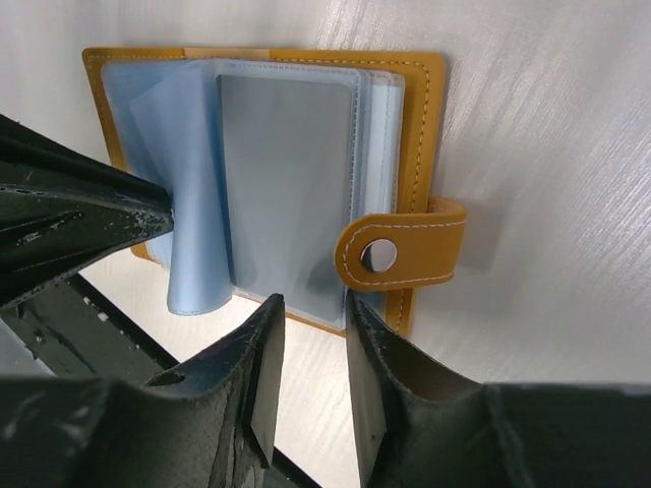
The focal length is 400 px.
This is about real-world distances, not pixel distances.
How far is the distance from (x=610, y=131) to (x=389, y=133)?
0.056m

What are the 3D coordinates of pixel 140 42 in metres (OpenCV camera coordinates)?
(-0.079, -0.088, 0.169)

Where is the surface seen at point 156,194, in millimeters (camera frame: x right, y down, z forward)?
(-74, -23, 175)

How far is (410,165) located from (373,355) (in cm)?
6.0

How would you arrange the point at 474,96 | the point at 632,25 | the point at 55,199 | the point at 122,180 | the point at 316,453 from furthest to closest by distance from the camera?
1. the point at 316,453
2. the point at 122,180
3. the point at 55,199
4. the point at 474,96
5. the point at 632,25

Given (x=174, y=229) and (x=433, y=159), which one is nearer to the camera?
(x=433, y=159)

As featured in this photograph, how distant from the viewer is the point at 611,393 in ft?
0.110

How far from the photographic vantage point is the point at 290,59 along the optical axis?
0.435 ft

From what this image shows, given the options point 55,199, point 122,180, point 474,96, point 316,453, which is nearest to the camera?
point 474,96

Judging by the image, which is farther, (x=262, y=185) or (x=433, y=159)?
(x=262, y=185)

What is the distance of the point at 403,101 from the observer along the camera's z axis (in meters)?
0.114

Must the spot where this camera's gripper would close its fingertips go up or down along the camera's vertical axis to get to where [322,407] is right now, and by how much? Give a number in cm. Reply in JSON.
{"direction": "down", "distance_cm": 5.4}

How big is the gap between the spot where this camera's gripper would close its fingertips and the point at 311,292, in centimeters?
0.6

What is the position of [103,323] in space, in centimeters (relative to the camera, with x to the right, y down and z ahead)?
(-15.3, 5.3, 27.2)

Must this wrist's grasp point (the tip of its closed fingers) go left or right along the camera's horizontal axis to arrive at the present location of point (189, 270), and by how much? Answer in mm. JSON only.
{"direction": "left", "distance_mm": 52}

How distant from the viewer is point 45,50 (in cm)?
20.7

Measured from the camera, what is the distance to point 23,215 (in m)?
0.143

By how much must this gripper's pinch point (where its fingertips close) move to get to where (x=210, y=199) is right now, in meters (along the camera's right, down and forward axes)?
(-0.043, -0.039, 0.011)

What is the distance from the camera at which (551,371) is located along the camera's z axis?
123 millimetres

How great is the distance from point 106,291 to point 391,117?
0.225m

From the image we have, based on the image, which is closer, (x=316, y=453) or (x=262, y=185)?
(x=262, y=185)

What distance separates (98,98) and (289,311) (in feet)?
0.441

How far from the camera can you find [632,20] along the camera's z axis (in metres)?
0.088

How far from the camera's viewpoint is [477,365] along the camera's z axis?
0.136 m

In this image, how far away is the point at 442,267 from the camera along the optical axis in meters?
0.120

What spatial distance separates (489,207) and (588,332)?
0.046m

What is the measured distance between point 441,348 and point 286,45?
4.63 inches
